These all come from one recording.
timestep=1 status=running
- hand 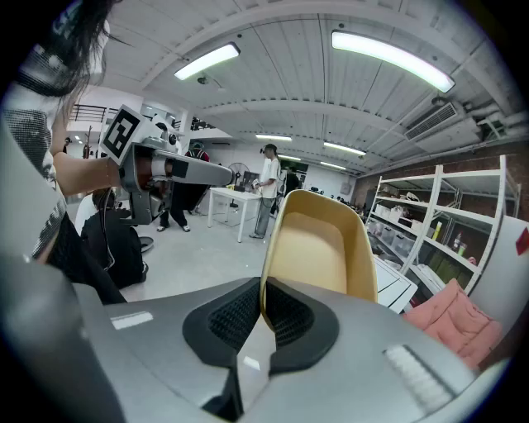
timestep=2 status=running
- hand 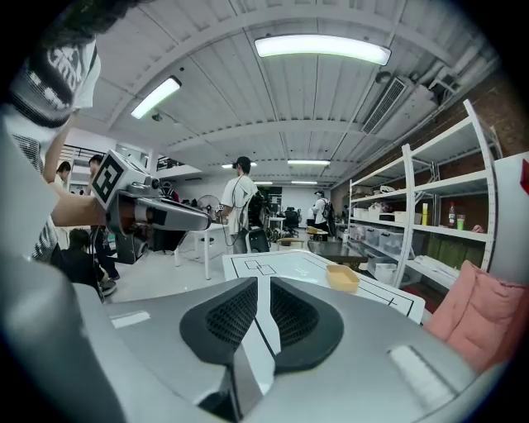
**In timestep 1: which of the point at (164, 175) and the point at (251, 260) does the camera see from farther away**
The point at (251, 260) is further.

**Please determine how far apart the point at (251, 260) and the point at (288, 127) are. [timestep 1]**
Best guess: 3.94 meters.

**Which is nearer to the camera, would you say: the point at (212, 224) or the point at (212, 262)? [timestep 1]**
The point at (212, 262) is closer to the camera.

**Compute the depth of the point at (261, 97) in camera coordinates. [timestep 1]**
The camera is 2.24 meters from the point at (261, 97).

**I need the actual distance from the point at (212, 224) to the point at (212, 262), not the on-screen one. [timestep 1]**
About 1.17 meters apart.

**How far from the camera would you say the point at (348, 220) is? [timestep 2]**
2.92 meters or so.

